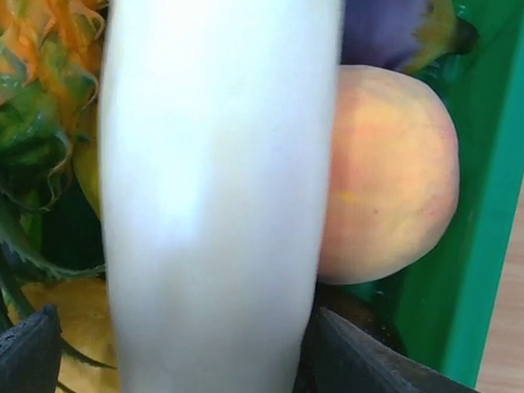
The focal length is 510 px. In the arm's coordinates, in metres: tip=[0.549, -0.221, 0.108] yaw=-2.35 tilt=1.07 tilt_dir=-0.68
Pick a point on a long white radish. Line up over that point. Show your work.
Long white radish: at (222, 41)
Going straight down, the gripper lands at: (187, 321)
Error right in the picture ≈ 0.016 m
Error up in the picture ≈ 0.056 m
Picture right, in the arm's axes = (cos(yaw), sin(yaw)) = (cos(-2.35), sin(-2.35)) = (-0.703, -0.711)
Picture up, in the arm's axes = (-sin(yaw), cos(yaw)) = (0.711, -0.703)
Move = error right × picture right + error up × picture up = 0.016 × (-0.703, -0.711) + 0.056 × (0.711, -0.703) = (0.029, -0.051) m
Target = tip + move = (0.549, -0.221) + (0.029, -0.051) = (0.578, -0.272) m
Distance to move = √(0.029² + (-0.051)²) = 0.059 m
Lined up to begin with (within 0.02 m)? 0.059 ≥ 0.02, so no
